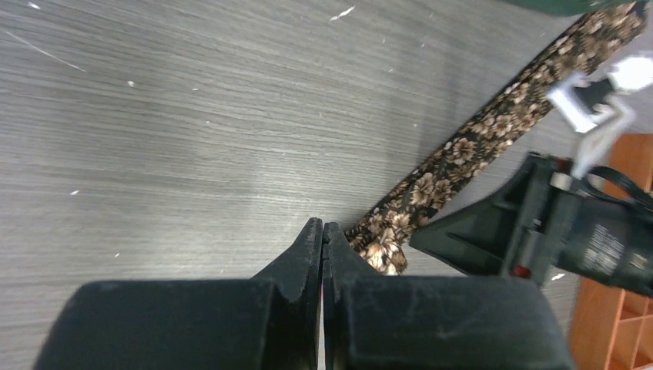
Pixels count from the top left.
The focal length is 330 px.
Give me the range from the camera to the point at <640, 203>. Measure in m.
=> Roughly 0.218 m.
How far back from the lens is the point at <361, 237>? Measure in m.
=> Roughly 0.271 m.
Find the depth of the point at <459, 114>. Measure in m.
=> Roughly 0.325 m.
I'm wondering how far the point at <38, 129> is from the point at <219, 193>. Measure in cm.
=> Roughly 10.5 cm.
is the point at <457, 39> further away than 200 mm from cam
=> Yes.
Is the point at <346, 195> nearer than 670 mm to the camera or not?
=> Yes.
